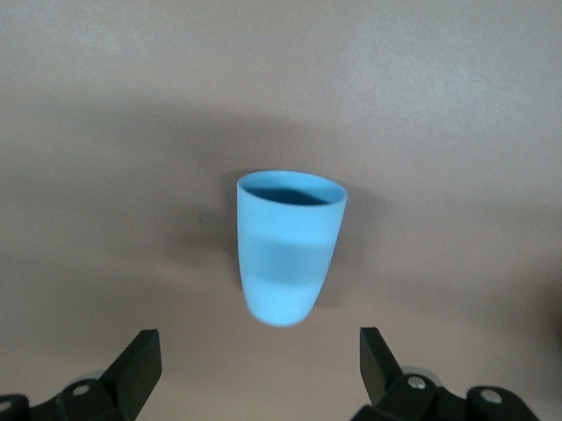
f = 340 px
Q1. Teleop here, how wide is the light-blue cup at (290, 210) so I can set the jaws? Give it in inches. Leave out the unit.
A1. 2.6

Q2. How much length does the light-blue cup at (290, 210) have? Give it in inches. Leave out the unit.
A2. 4.6

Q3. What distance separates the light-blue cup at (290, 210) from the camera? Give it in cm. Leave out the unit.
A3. 20.4

